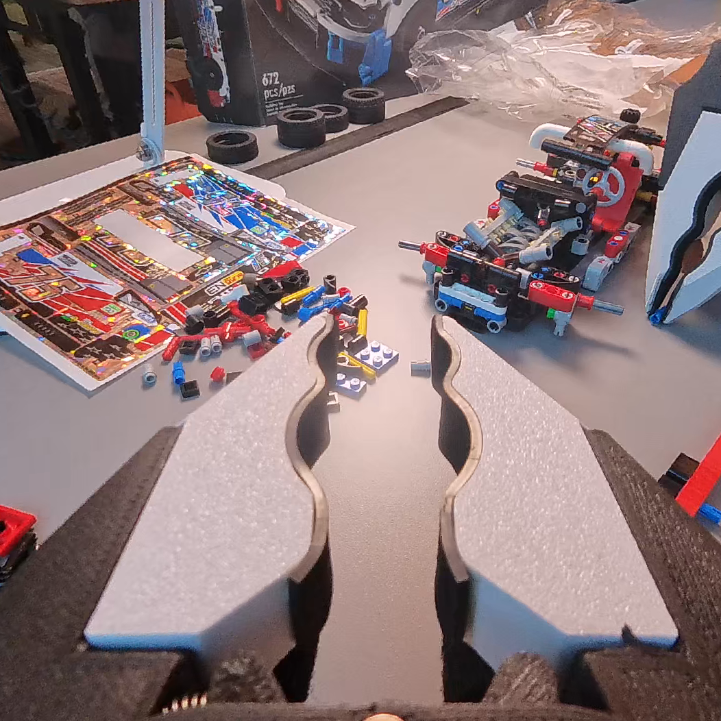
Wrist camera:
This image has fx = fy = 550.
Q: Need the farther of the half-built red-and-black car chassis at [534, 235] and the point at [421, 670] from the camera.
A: the half-built red-and-black car chassis at [534, 235]
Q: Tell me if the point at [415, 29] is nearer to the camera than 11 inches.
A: no
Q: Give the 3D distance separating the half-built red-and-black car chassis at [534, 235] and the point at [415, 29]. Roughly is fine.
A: roughly 15 inches
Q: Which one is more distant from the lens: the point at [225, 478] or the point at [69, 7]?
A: the point at [69, 7]
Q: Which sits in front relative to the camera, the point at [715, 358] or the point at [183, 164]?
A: the point at [715, 358]
